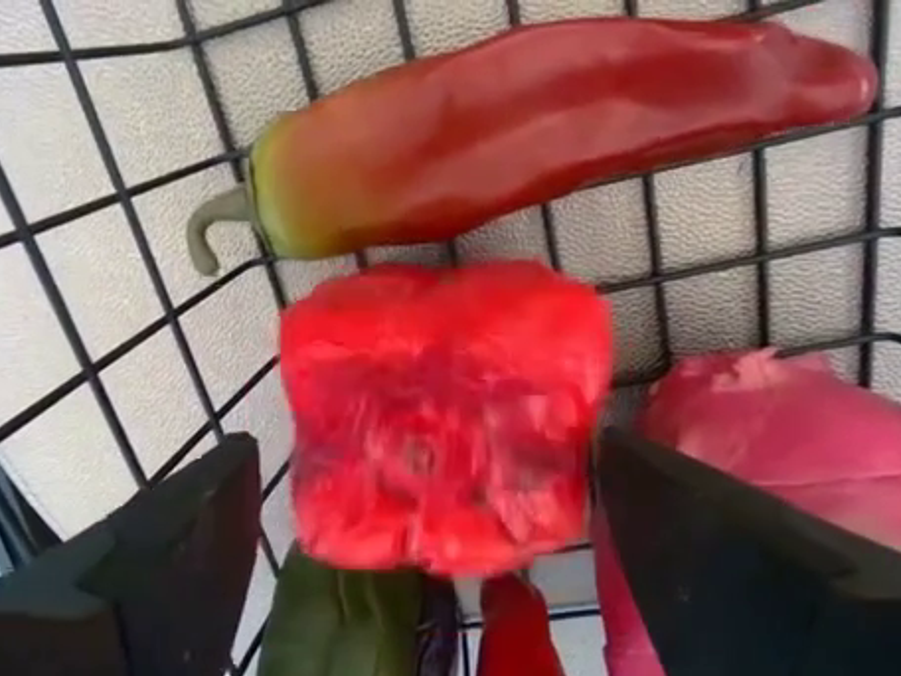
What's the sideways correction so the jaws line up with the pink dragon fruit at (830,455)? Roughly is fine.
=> 7 centimetres to the right
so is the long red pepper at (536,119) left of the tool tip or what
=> nope
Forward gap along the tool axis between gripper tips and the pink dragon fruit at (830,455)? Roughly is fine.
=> approximately 1 centimetre
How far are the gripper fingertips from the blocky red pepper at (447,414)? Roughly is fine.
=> approximately 1 centimetre
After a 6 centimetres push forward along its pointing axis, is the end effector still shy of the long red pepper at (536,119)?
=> nope
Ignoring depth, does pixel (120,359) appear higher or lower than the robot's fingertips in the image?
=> higher
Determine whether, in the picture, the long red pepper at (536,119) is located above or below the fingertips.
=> above
